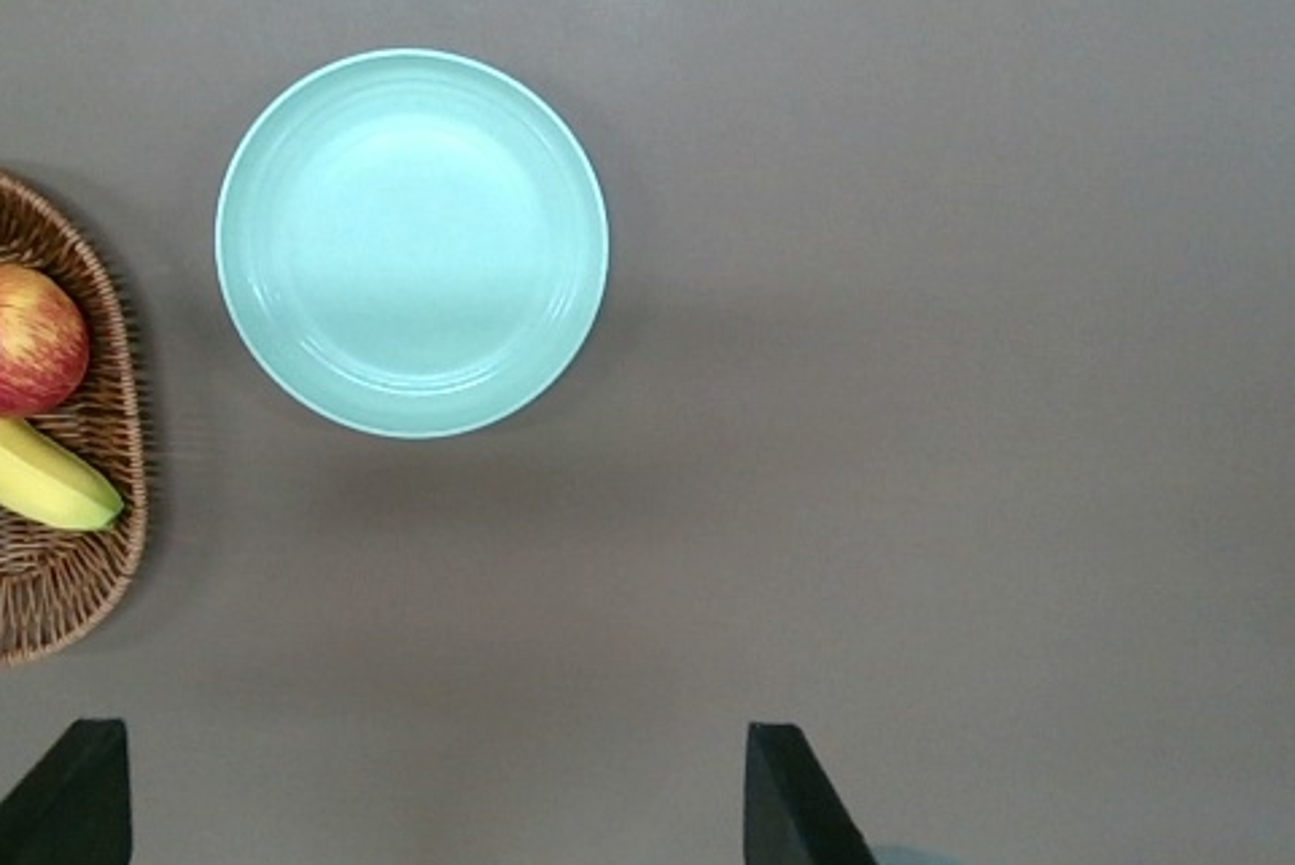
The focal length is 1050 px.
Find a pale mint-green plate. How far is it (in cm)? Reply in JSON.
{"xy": [410, 211], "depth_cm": 54.1}
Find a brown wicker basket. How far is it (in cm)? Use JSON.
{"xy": [41, 583], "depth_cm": 58.0}
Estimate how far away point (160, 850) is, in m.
0.64
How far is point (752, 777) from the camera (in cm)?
14.6
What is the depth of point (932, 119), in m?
0.53
